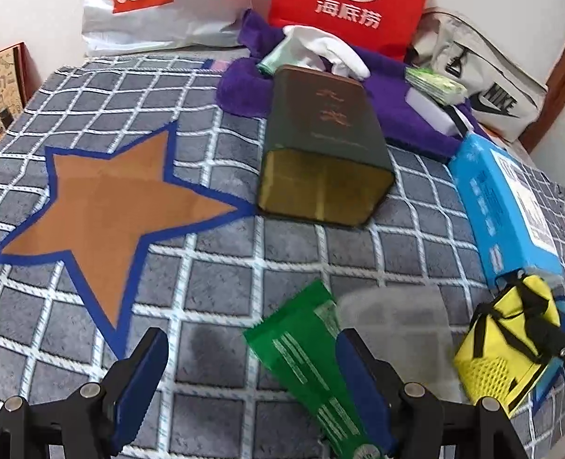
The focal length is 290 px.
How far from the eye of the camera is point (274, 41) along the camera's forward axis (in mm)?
351

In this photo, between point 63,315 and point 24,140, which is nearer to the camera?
point 63,315

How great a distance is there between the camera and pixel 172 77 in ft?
0.929

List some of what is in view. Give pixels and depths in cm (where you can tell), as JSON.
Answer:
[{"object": "blue tissue pack", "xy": [500, 210]}, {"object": "green packet", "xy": [303, 368], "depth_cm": 13.4}, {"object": "purple towel", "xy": [407, 107], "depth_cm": 35.3}, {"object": "yellow bag", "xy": [505, 354]}, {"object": "dark tin", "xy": [322, 149], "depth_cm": 15.1}, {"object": "white glove", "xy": [326, 46], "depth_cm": 28.8}]

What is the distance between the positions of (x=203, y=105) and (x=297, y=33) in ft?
0.471

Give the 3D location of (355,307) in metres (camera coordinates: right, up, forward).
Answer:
(0.043, -0.044, 0.158)

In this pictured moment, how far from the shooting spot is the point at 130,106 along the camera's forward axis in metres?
0.242

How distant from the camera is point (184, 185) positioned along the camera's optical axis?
0.641ft

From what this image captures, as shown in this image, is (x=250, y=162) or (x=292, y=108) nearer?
(x=292, y=108)

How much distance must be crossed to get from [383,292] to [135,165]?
202mm

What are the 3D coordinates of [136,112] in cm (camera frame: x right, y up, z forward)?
(-13.8, 11.8, 23.8)

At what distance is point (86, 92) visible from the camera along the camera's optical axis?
24.3 centimetres

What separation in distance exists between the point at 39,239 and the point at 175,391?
139 mm

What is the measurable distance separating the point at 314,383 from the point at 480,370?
10.1cm

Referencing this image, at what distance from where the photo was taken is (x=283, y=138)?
0.153 m

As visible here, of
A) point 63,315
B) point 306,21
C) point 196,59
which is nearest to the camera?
point 63,315

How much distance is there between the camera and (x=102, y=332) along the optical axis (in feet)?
0.417

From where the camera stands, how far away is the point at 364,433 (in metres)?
0.124
